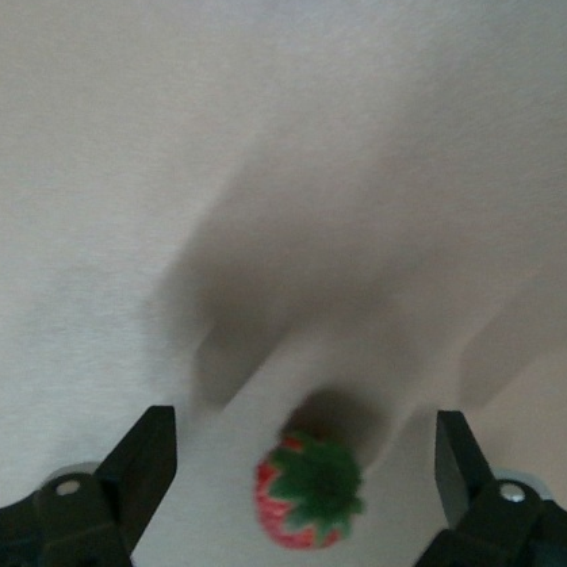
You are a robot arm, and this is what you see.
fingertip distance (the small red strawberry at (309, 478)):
0.6 inches
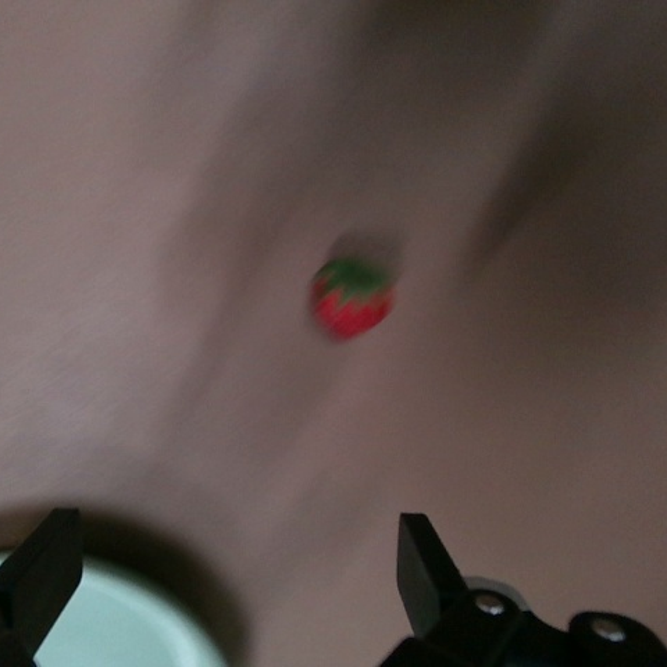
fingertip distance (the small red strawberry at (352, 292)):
4.2 inches
